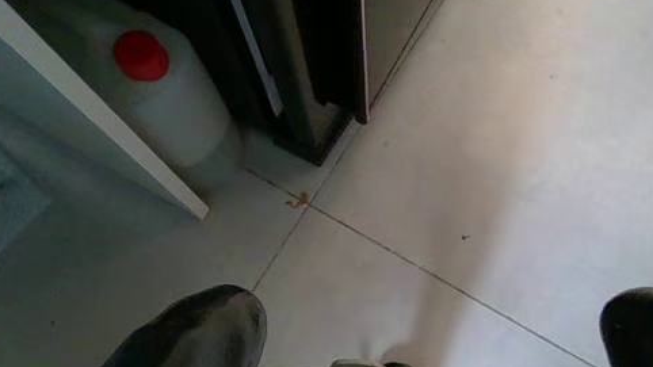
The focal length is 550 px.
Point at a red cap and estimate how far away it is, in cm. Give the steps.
Position in the image: (141, 77)
Opposite edges: (114, 56), (168, 56)
Apparent size = 168 - 114 = 54 px
Physical size ≈ 4.4 cm
Distance = focal length × physical size / apparent size = 550 × 4.4 / 54 = 44.8 cm
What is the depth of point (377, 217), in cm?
69.8
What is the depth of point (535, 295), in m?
0.682
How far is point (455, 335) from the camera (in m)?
0.666
